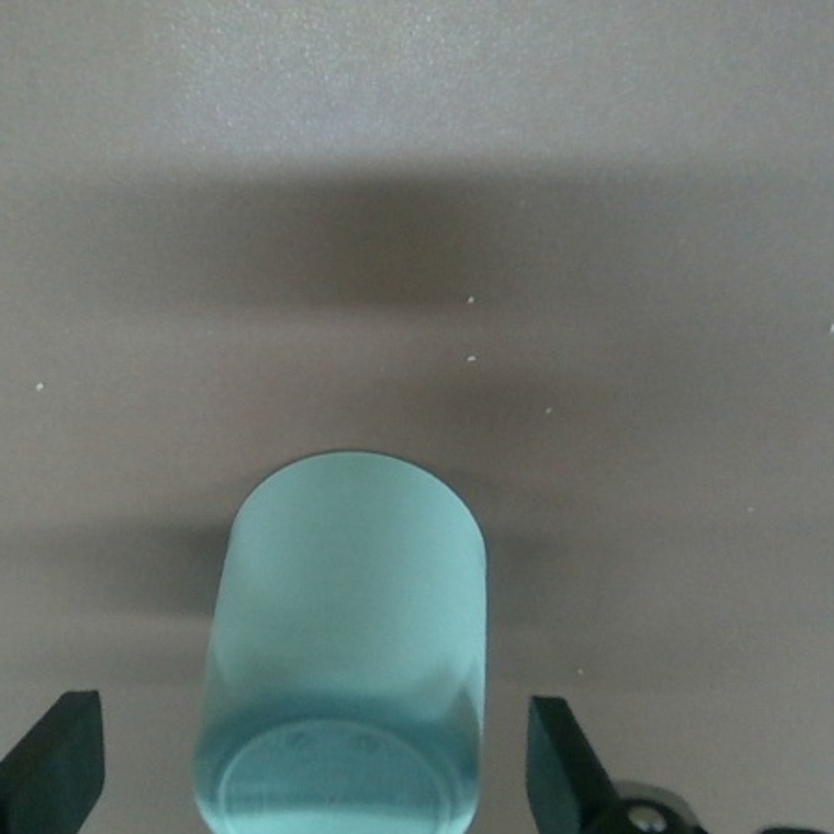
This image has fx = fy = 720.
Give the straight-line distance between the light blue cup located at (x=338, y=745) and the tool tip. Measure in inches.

1.4 in

